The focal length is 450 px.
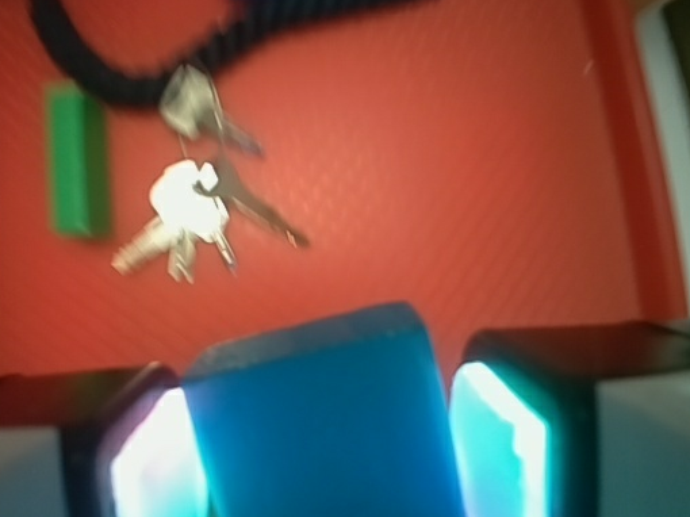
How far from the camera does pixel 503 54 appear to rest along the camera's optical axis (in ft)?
0.696

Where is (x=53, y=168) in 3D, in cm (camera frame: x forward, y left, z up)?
(16.6, 11.5, 3.5)

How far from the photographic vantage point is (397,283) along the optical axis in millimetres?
207

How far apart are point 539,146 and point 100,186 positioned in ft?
0.660

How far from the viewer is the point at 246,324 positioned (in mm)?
199

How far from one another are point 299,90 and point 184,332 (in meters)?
0.122

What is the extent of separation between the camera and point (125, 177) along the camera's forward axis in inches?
7.57

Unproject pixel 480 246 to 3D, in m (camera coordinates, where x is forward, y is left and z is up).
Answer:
(0.211, -0.064, 0.005)

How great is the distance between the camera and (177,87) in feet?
0.617

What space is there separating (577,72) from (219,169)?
0.181m

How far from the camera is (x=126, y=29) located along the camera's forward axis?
192 millimetres

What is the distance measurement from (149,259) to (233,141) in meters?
0.065

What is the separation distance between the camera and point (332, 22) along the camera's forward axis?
203 mm

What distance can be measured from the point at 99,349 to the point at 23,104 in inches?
4.61

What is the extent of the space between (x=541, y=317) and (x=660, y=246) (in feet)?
0.228

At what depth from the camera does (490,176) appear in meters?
0.211

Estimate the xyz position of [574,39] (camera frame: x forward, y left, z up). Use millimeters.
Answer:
(216, -116, 109)

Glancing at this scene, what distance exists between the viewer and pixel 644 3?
220mm
